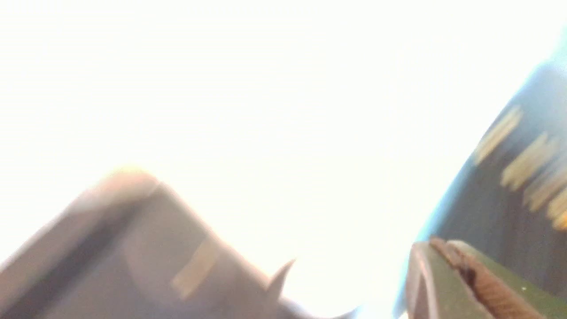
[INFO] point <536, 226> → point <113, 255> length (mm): 366
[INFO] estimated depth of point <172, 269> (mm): 324
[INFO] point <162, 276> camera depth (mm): 321
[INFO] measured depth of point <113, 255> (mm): 322
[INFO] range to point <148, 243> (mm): 331
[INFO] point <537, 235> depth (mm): 360
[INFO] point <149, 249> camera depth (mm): 329
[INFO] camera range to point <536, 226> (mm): 364
